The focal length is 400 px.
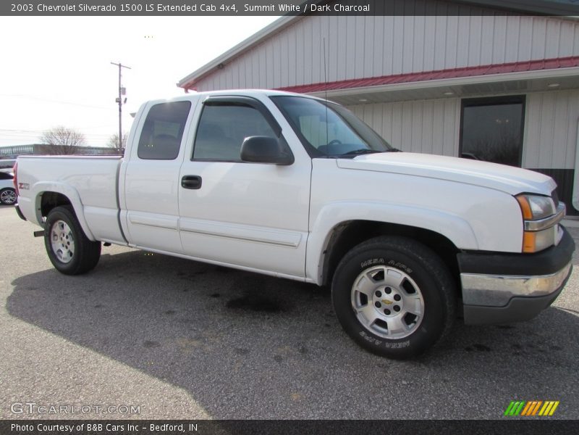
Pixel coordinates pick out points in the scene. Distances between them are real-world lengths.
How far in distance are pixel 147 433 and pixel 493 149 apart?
9354 millimetres

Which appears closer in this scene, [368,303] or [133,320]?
[368,303]

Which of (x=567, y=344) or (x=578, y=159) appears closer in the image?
(x=567, y=344)

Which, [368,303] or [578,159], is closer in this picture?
[368,303]

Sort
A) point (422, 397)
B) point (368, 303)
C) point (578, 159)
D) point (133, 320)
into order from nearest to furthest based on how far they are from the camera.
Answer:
point (422, 397) < point (368, 303) < point (133, 320) < point (578, 159)

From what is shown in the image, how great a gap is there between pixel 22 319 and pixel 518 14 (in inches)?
407

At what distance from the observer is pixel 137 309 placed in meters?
3.80

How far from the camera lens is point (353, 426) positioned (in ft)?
7.09

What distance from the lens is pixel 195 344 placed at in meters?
3.09

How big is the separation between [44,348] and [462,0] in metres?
10.1

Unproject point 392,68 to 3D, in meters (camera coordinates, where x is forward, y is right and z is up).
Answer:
(10.05, 2.59, 3.74)

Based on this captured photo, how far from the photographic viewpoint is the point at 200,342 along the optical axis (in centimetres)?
311

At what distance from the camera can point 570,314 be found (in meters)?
3.63

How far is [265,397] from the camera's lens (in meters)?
2.41

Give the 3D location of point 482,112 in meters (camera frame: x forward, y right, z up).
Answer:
(9.18, 4.43, 2.42)

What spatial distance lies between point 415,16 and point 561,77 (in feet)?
12.5

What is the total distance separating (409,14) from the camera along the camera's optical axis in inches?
385

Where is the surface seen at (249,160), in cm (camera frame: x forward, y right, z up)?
(298, -30, 42)

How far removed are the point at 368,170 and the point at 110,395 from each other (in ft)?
7.18

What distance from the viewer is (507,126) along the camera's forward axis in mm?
9000

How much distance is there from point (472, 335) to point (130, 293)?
3336 millimetres

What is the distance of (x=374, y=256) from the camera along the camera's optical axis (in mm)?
2754

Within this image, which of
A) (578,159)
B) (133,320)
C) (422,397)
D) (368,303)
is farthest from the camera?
(578,159)
